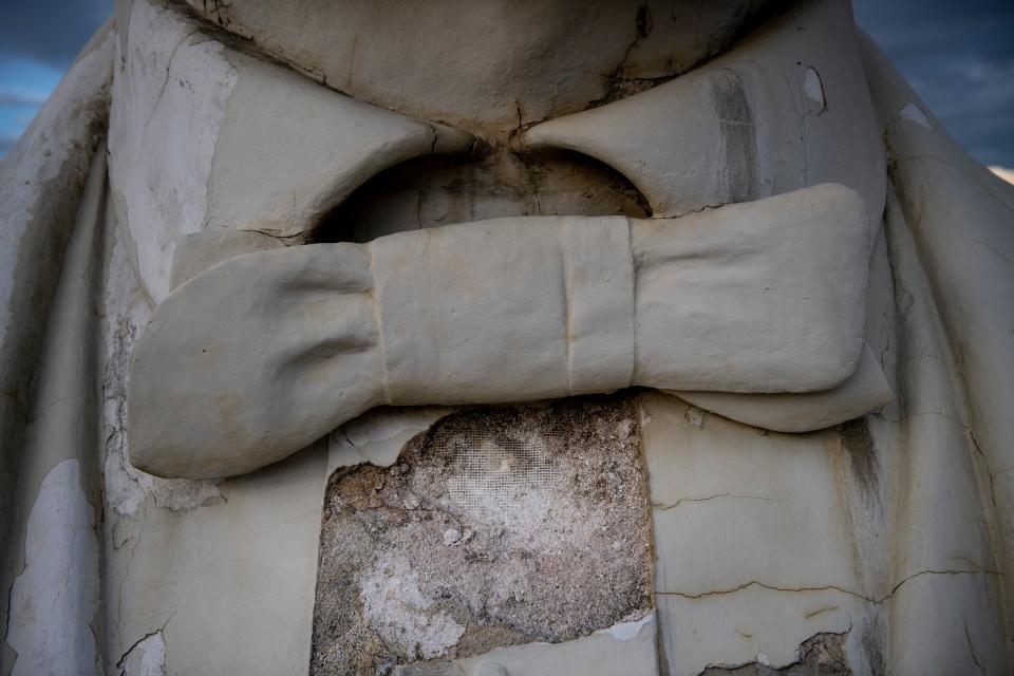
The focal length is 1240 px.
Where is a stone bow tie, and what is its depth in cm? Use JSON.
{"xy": [514, 326], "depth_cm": 244.4}
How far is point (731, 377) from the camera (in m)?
2.492
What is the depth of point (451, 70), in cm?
263.3
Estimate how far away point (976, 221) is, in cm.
290.7
